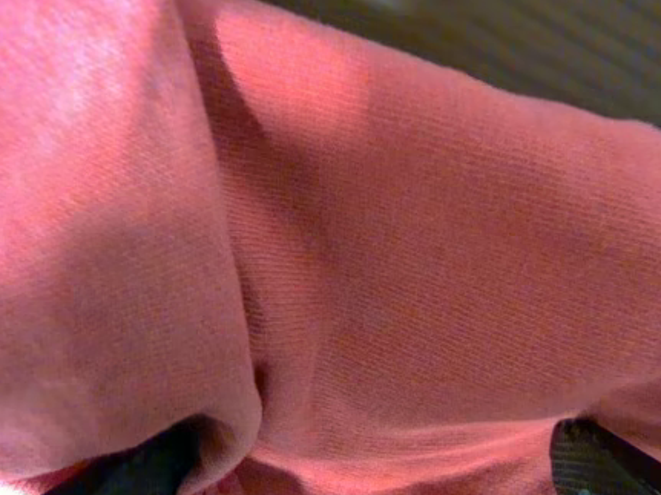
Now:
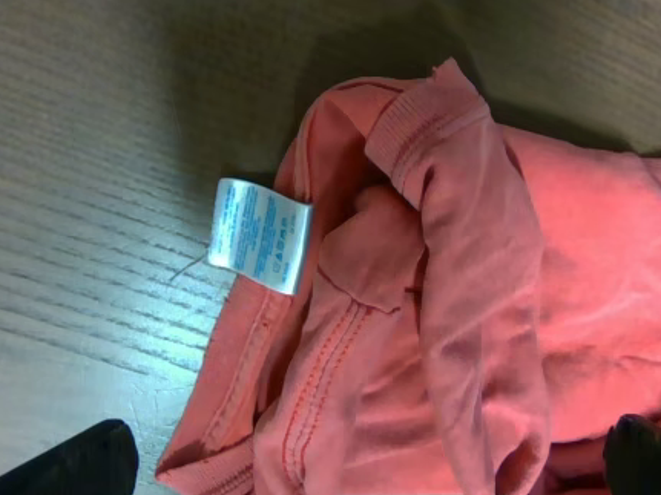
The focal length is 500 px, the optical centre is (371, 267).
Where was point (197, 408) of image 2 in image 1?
out of view
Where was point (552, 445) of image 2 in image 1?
out of view
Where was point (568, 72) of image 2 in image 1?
out of view
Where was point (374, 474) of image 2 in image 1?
out of view
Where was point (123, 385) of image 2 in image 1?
out of view
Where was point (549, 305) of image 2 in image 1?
out of view
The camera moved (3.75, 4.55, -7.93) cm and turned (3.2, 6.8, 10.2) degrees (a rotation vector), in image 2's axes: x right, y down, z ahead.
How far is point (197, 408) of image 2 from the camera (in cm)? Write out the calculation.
In image 1: out of view, so can't triangulate
Depth ≈ 17.6 cm
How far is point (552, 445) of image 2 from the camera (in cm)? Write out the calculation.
In image 1: out of view, so can't triangulate
Depth ≈ 22.3 cm
